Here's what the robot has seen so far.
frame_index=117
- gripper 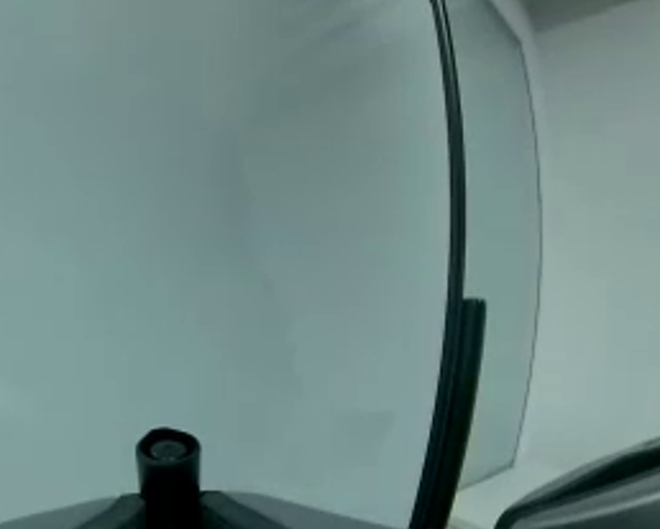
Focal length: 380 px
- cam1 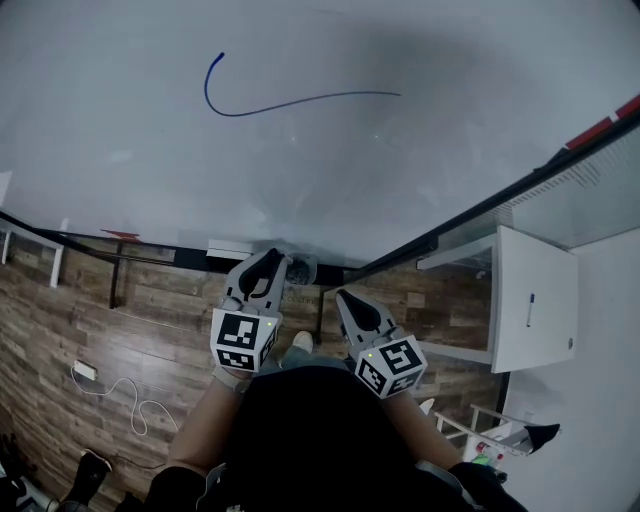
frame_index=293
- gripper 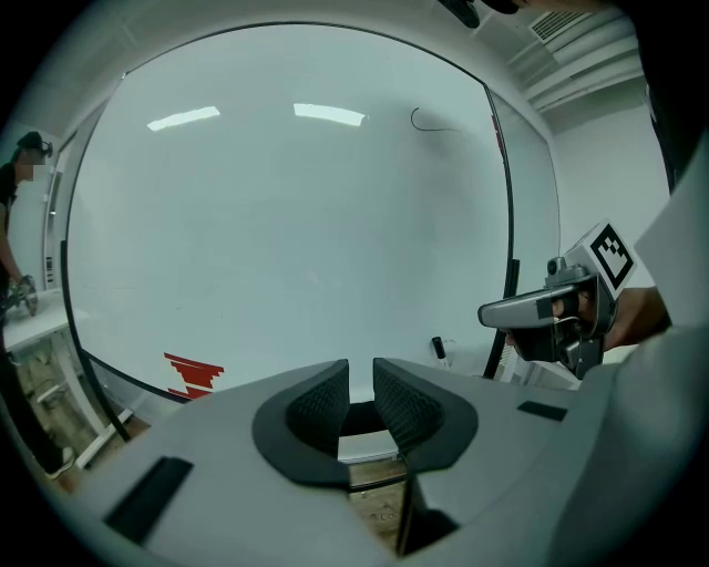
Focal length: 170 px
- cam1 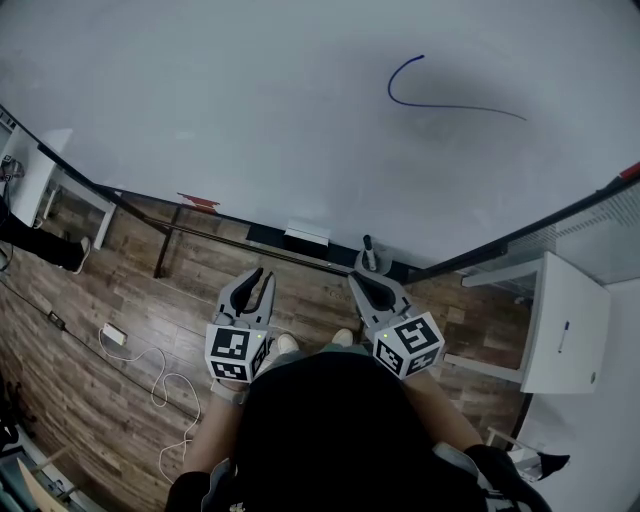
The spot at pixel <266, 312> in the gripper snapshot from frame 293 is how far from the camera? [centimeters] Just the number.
21.7
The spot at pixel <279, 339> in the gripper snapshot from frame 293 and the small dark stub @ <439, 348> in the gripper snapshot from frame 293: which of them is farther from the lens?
small dark stub @ <439, 348> in the gripper snapshot from frame 293
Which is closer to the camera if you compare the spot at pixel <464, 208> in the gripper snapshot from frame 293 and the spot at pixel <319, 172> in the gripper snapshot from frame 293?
spot at pixel <319, 172> in the gripper snapshot from frame 293
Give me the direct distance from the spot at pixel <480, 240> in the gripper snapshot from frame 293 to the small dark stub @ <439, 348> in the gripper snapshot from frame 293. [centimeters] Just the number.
22.6
